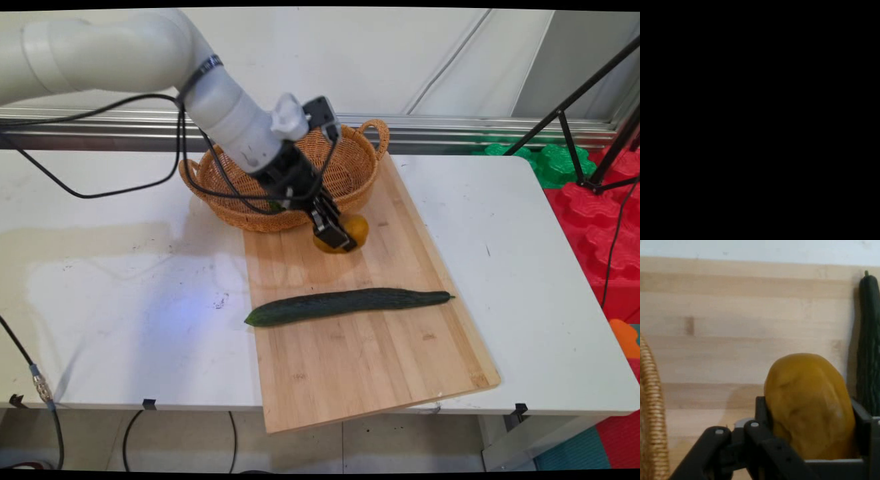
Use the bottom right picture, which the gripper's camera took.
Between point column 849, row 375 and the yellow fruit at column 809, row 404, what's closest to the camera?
The yellow fruit at column 809, row 404.

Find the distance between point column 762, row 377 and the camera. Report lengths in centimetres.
28.0 cm.

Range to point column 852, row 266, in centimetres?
33.8 cm.

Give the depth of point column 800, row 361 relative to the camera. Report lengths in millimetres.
165 mm.

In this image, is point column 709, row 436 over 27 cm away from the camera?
No.

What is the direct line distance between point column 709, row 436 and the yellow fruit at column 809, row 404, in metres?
0.052 m.

